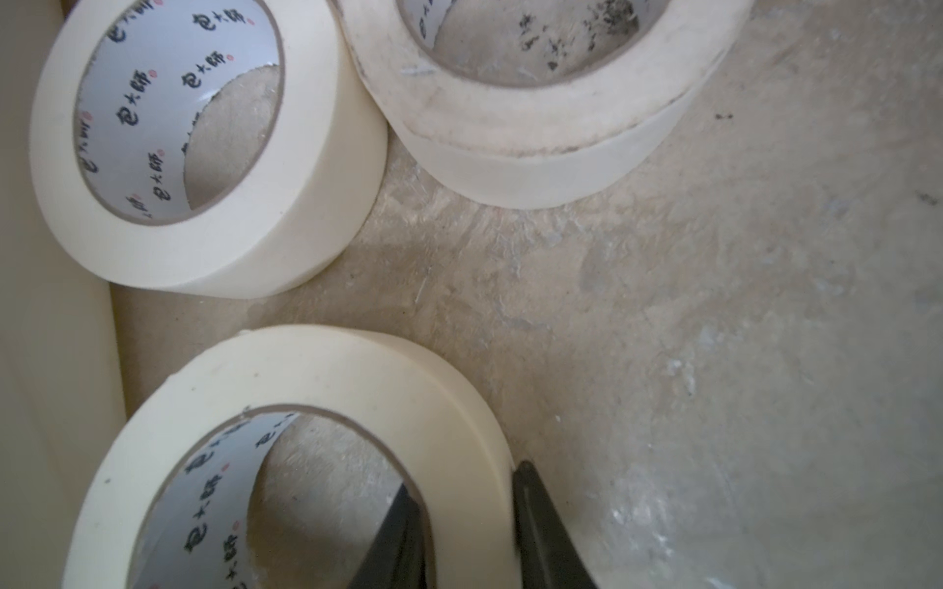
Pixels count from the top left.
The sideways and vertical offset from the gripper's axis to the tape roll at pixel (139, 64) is 4.9 inches to the left and 4.1 inches up.
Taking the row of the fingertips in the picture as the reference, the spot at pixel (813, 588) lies below it.
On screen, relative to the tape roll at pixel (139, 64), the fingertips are lower.
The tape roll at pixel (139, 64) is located 7.2 inches from the end effector's fingertips.
